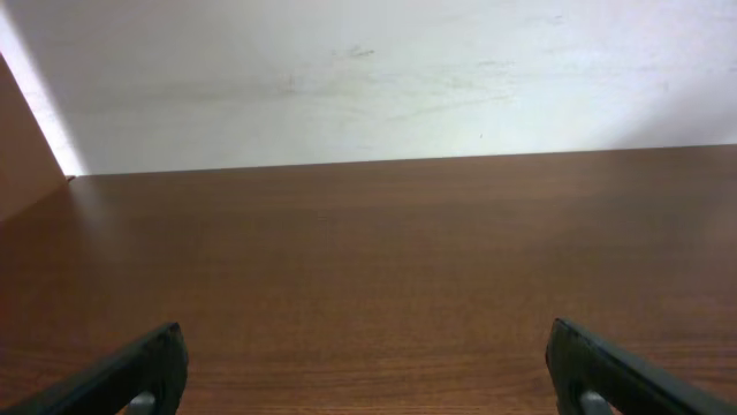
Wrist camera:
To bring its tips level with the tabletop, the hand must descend 17.2 cm.
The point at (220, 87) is 13.4 cm above the tabletop.
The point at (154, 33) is 21.8 cm above the tabletop.
